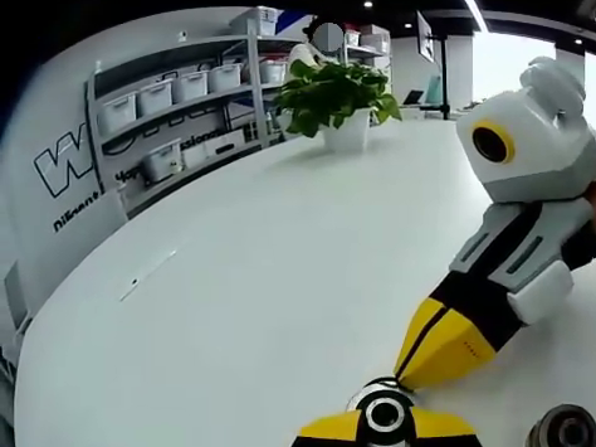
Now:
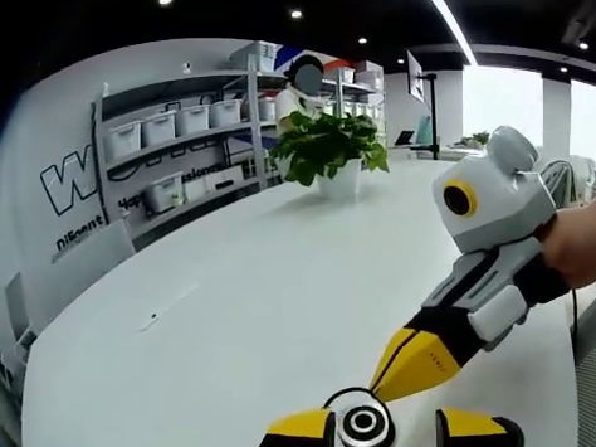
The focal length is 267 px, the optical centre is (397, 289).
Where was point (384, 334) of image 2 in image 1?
[407, 294]
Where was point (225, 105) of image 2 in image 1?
[224, 69]
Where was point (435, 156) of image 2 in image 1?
[445, 117]
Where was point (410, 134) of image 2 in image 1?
[419, 93]
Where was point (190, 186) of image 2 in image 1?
[189, 153]
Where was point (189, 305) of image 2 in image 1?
[173, 268]
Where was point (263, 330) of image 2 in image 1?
[253, 291]
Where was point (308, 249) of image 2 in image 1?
[311, 200]
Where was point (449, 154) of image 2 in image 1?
[459, 117]
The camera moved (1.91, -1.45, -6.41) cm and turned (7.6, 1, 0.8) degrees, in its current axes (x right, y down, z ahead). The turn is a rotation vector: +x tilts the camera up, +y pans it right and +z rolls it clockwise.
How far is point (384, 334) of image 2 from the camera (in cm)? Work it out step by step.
Same point in image 1: (407, 294)
Lens distortion: small
Without the rotation = (407, 294) rotated by (-7.6, -1, -0.8) degrees = (403, 330)
Parallax in x = 403 - 384 = 19 px
Pixels from centre = 403 - 397 = 6 px
Depth = (focal length * move right - pixels from centre * move ahead) / parallax = (267 * 1.91 - 6 * (-6.41)) / 19 = (509.97 - (-38.46)) / 19 = 548.43 / 19 = 28.9 cm
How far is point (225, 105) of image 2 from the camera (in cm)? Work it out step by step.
Same point in image 1: (224, 69)
Lens distortion: too large to triangulate
Depth by eye ≈ 145.4 cm
